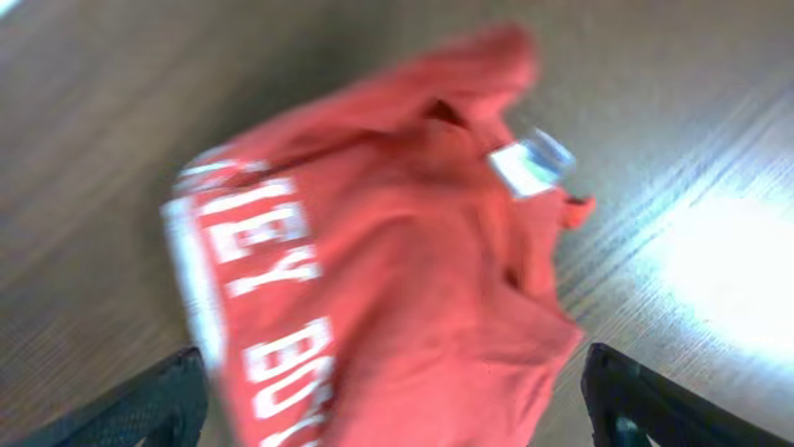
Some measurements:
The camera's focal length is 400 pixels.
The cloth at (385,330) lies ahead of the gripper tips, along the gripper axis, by 0.095 meters.
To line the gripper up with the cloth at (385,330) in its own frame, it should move 0.006 meters to the left and 0.072 meters down.
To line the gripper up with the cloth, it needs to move 0.006 meters to the left.
